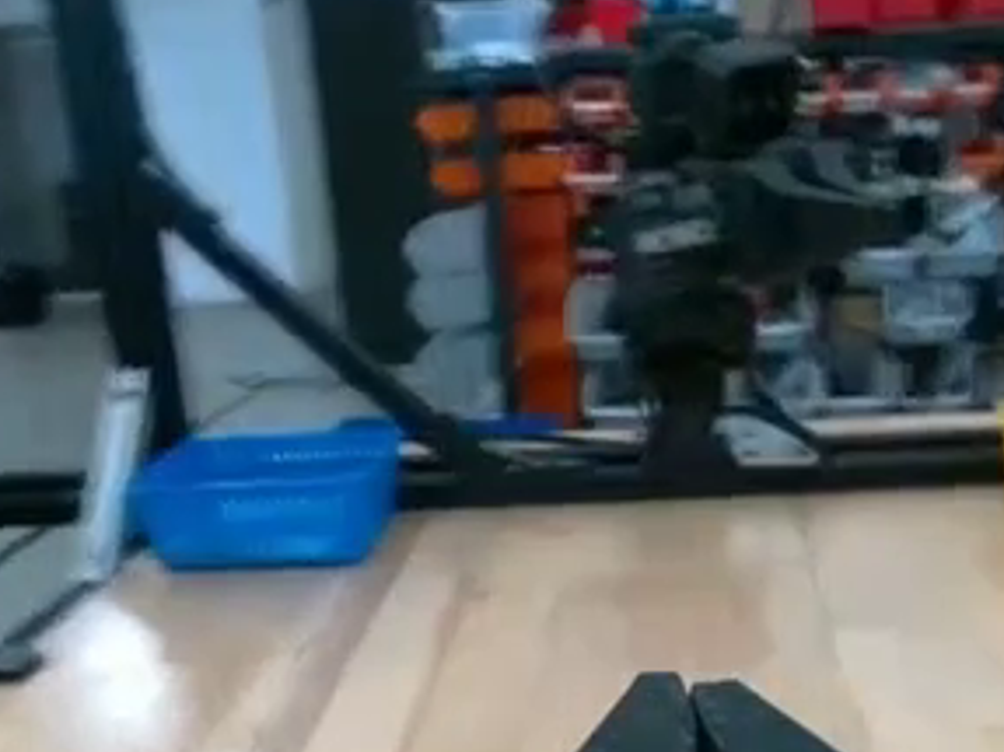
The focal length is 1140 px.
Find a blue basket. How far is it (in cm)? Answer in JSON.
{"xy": [250, 498], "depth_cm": 60.7}
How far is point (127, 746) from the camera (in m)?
0.451
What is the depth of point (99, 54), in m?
0.688
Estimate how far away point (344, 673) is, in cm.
49.9
